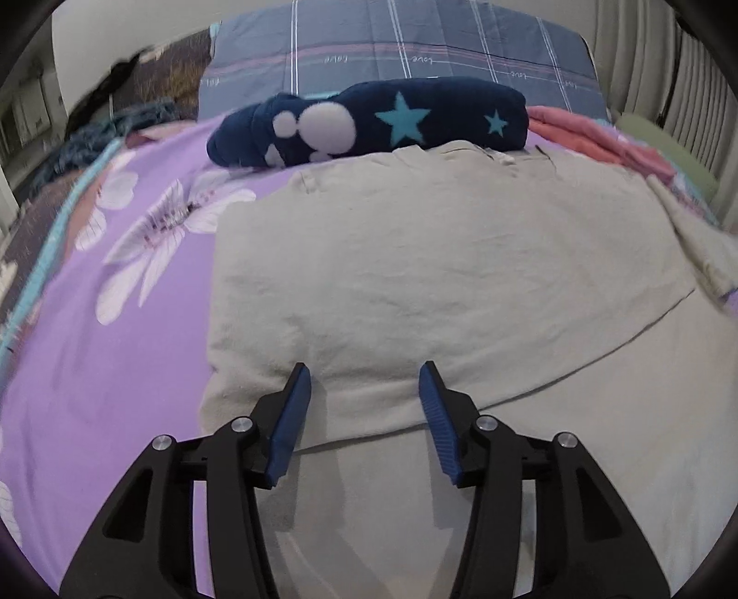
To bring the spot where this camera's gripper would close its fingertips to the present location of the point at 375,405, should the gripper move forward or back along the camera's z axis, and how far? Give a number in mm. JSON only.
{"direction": "back", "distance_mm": 25}

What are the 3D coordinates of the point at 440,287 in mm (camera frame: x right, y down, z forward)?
(38, -6, 141)

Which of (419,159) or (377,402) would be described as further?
(419,159)

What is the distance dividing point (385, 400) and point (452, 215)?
12.7 cm

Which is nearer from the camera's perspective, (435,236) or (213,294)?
(213,294)

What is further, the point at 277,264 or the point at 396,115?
the point at 396,115

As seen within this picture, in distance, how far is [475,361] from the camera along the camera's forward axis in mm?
115

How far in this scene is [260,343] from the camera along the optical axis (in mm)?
120

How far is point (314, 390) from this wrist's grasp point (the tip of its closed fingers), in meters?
0.029

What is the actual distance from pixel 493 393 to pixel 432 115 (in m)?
0.256

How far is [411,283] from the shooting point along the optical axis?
14.3cm

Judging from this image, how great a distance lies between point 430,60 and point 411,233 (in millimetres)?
819

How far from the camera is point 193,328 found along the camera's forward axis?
0.144m

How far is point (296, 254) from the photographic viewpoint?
6.23 inches

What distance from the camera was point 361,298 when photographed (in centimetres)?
13.8

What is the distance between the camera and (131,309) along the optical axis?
0.175 meters

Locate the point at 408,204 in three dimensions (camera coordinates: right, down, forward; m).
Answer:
(0.029, -0.065, 0.185)

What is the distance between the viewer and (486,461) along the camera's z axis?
60 millimetres

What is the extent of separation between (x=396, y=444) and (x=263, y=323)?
79 mm

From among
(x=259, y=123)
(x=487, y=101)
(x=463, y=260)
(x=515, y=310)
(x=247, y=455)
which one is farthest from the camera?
(x=259, y=123)

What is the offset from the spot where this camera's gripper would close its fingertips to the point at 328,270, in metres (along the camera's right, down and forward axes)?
(-0.019, -0.050, 0.019)

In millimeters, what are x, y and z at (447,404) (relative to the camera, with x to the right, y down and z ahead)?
(27, 34, 86)

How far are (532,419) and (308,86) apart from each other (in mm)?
809

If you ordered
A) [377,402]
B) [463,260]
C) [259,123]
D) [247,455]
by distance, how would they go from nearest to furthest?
[247,455] → [377,402] → [463,260] → [259,123]

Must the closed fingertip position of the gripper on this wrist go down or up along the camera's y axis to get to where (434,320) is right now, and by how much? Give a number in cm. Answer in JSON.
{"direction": "up", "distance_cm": 2.5}

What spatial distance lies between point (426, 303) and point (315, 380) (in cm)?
6.3

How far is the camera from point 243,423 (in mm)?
73
